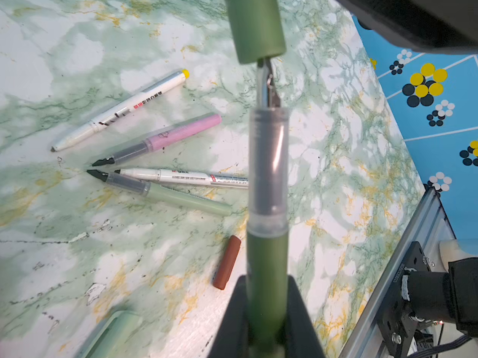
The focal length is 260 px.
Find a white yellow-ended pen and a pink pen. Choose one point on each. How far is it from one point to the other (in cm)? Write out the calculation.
White yellow-ended pen: pixel (145, 95), depth ~ 22.1 cm
Pink pen: pixel (161, 140), depth ~ 21.9 cm
Difference in the image plane ~ 3.9 cm
Depth difference = 22.1 - 21.9 = 0.2 cm
Distance = sqrt(difference in the image plane**2 + depth difference**2) = sqrt(3.9**2 + 0.2**2) = 3.9 cm
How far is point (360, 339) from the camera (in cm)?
31.8
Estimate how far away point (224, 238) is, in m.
0.242
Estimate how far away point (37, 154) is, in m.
0.171
